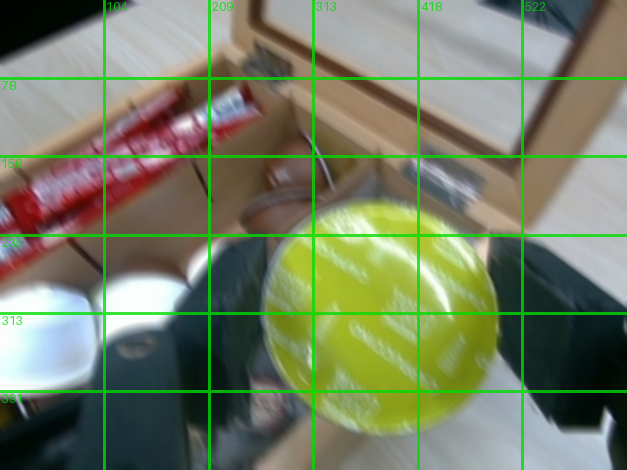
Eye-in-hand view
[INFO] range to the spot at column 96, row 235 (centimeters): 21.4
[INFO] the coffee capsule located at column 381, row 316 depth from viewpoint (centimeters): 8.4
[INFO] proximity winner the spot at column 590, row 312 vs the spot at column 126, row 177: spot at column 590, row 312
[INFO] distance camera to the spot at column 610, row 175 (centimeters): 28.4
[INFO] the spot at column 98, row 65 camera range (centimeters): 42.5
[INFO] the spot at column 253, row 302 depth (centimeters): 8.4
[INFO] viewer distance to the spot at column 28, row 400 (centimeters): 18.1
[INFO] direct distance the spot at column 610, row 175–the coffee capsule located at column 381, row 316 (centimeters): 28.5
